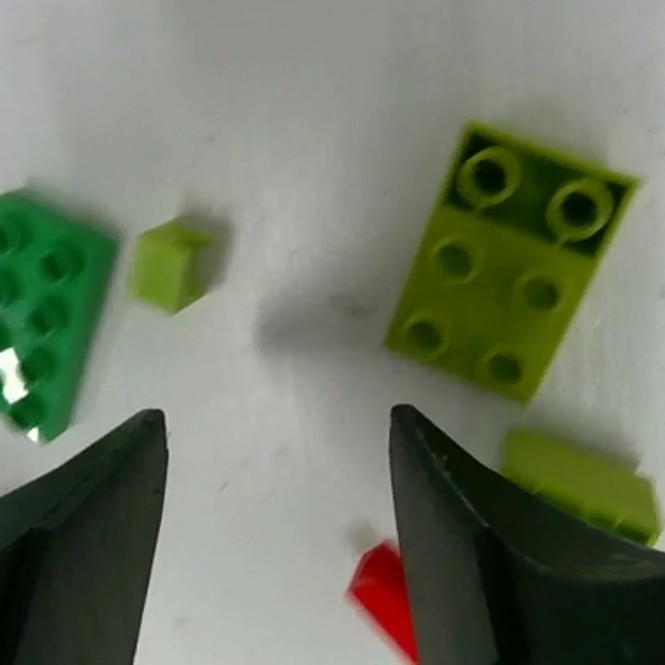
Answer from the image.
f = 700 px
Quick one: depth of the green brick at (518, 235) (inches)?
I'd say 4.9 inches.
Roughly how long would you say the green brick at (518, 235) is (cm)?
It comes to about 4.5 centimeters.
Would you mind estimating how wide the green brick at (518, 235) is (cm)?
I'd say 3.1 centimeters.
